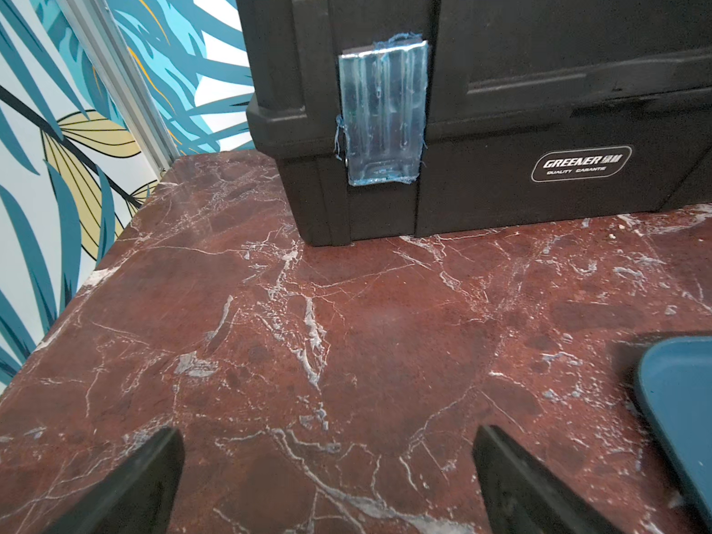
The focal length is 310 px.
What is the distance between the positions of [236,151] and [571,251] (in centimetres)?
38.0

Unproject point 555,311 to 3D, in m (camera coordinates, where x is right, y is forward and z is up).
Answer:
(0.128, 0.212, -0.027)

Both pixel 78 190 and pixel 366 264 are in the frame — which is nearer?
pixel 366 264

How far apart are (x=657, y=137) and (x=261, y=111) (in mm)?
245

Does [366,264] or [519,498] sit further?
[366,264]

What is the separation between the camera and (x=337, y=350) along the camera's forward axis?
0.663ft

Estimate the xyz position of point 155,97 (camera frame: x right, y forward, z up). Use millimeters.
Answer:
(-269, 385, 213)

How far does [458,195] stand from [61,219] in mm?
388

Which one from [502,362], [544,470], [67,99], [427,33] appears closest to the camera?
[544,470]

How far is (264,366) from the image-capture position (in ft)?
0.646

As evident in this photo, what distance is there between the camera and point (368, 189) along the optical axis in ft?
0.720

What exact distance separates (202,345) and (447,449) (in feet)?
0.548

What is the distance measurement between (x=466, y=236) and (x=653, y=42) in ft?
0.453

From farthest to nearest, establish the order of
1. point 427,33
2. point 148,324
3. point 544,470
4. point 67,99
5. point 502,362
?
point 67,99 → point 148,324 → point 502,362 → point 427,33 → point 544,470

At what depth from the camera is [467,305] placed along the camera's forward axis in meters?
0.219

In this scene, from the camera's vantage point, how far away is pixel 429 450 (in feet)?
0.534

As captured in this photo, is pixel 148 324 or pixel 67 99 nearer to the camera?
pixel 148 324

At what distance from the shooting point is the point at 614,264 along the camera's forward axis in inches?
9.19

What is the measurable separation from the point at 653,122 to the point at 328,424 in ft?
0.834

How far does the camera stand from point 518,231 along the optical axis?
261 millimetres

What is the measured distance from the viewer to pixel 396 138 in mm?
182

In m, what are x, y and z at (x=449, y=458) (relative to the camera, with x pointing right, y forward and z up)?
(0.046, 0.160, -0.090)

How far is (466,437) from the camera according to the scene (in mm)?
166
